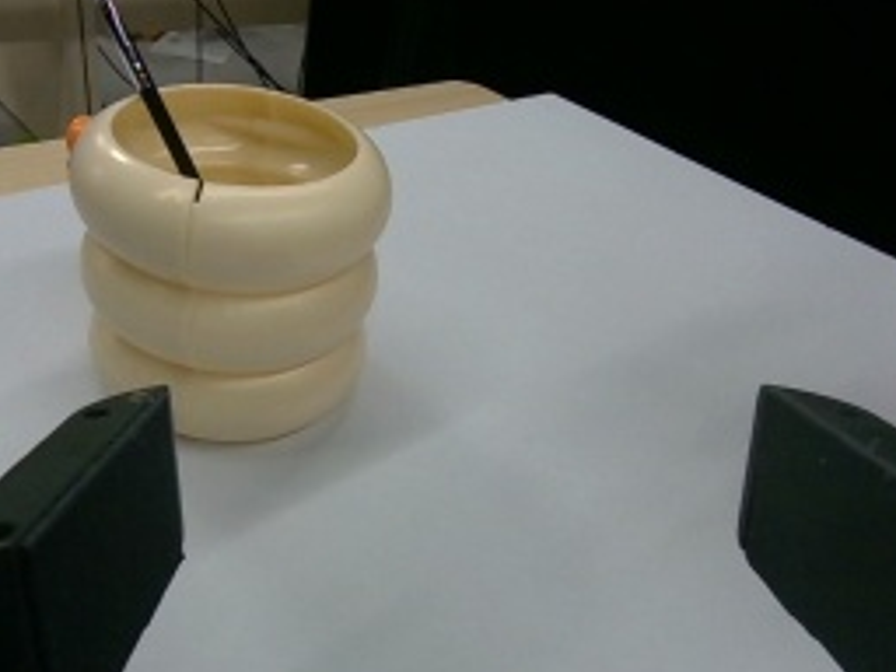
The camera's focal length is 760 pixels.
Do you have the cup in sight? Yes or no?
Answer: yes
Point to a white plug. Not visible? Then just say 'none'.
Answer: none
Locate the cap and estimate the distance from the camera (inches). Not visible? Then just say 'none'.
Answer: none
